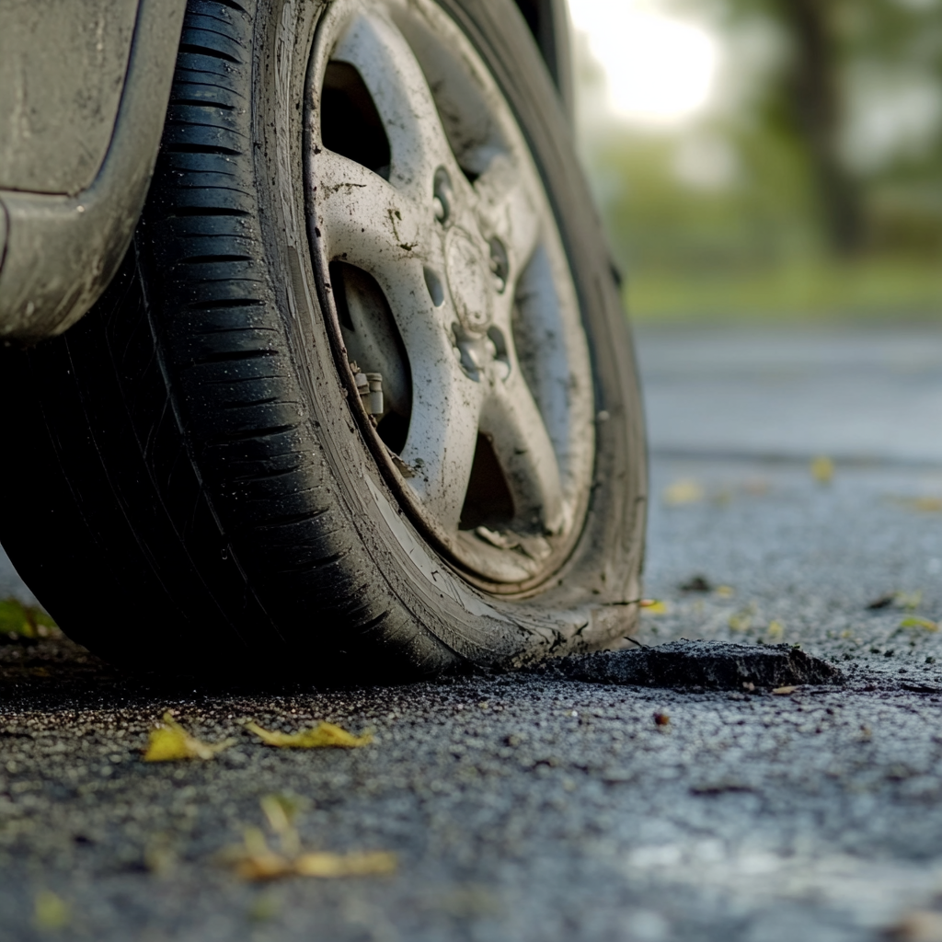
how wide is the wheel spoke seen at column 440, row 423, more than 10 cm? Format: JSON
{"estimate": false}

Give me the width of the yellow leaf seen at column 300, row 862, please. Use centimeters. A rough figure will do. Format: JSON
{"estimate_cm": 4}

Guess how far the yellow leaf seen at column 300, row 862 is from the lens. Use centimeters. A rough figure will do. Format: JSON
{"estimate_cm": 104}

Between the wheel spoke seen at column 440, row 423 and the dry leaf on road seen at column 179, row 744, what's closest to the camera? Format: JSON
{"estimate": "dry leaf on road"}

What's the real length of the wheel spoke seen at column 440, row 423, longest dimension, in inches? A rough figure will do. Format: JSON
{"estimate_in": 6}

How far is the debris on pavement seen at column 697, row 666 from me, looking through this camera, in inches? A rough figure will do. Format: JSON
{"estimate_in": 55}

